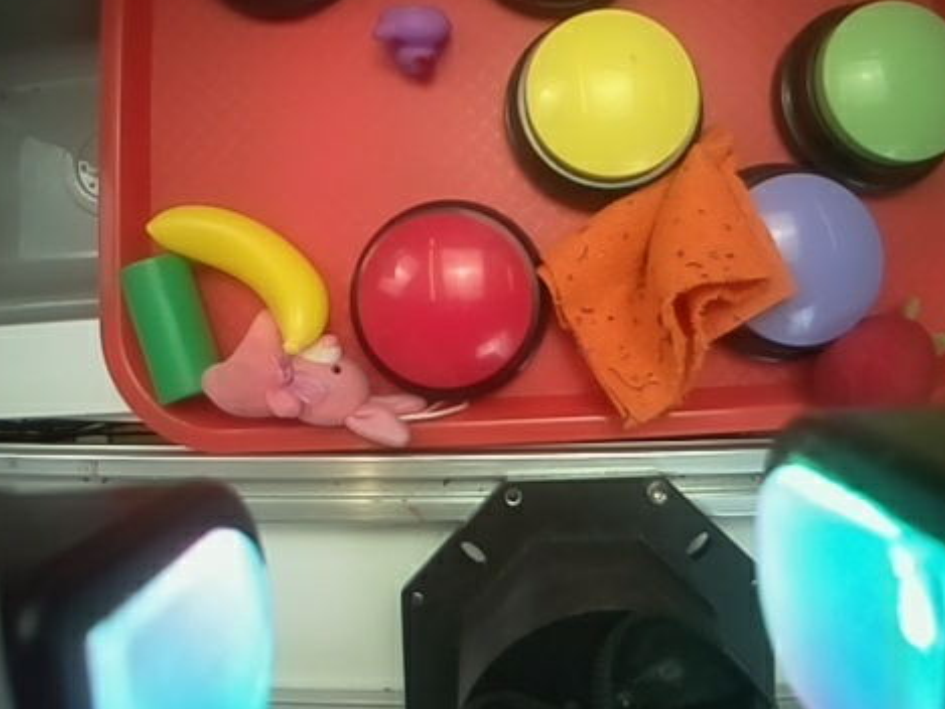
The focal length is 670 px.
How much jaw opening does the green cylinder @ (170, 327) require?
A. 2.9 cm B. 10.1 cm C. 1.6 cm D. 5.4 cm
A
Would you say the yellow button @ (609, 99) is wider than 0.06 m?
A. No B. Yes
B
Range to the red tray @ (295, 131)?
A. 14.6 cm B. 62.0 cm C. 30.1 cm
C
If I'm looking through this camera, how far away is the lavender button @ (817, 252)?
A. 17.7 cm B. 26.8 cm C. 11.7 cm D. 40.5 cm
B
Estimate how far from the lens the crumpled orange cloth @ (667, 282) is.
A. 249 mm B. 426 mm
A
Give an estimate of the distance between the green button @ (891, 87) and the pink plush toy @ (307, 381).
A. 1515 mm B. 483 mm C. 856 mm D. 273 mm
D
